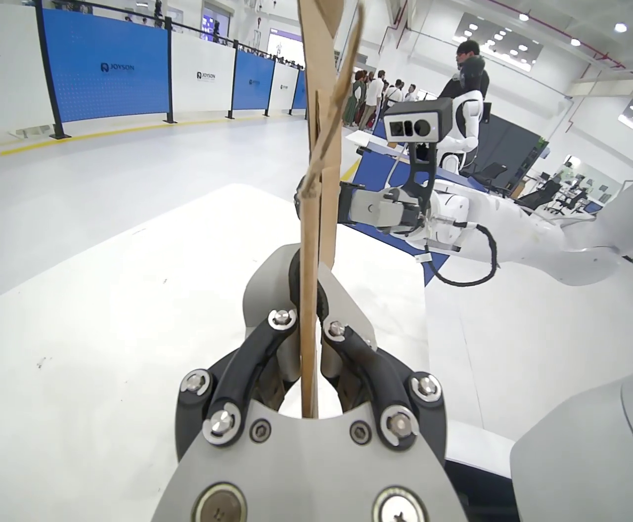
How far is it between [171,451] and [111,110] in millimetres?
3462

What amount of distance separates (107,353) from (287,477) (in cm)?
32.9

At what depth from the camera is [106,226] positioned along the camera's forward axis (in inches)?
53.97

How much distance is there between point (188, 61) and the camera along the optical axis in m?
2.901

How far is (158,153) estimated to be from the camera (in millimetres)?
2289

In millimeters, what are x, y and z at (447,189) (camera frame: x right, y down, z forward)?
(206, -116, 343)

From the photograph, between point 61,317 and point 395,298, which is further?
point 395,298

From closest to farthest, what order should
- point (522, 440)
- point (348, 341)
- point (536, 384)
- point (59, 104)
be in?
point (348, 341), point (522, 440), point (536, 384), point (59, 104)

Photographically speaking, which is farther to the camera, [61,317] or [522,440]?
[522,440]

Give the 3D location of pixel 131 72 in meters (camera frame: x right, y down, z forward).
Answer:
(-1.904, -2.107, 2.356)

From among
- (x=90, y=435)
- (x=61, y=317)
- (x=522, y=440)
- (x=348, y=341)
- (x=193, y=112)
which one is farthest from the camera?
(x=193, y=112)

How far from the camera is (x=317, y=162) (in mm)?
74

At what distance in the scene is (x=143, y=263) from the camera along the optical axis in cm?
38.9

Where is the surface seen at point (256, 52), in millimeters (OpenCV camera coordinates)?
(-922, -3848, 4023)

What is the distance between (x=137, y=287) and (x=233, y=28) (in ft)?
22.993

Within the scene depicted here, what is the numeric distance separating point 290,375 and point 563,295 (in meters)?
3.780

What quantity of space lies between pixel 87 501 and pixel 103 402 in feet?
0.293

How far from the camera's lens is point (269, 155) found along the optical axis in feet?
10.341

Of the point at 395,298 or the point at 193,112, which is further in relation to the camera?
the point at 193,112

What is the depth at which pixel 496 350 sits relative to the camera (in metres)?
1.508

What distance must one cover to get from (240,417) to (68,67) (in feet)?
10.859

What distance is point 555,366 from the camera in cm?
155.3

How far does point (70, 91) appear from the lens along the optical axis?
1943 mm
